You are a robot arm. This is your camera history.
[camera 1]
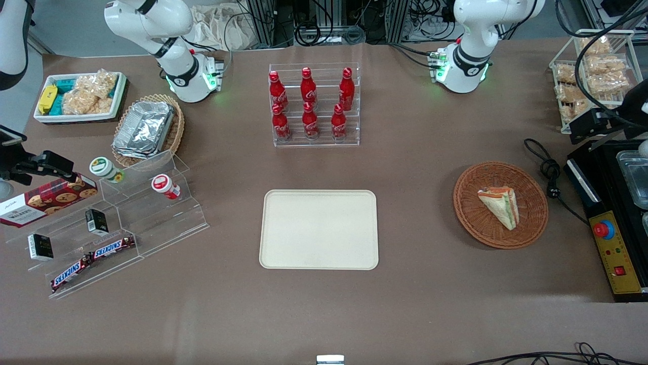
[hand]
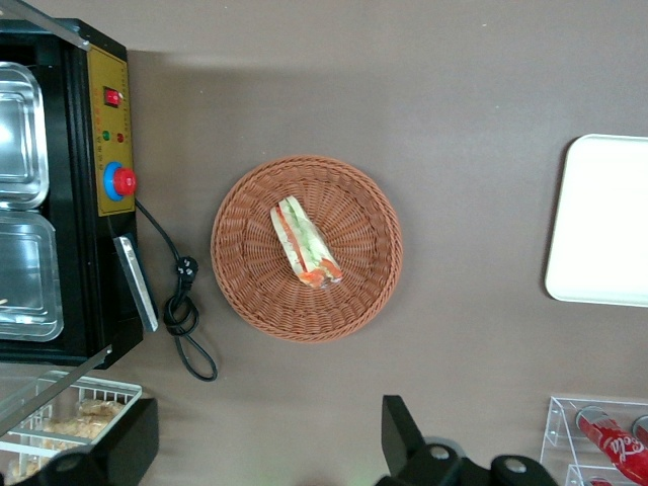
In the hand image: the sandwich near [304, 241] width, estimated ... 5.5 cm
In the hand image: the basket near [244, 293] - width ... 29.2 cm
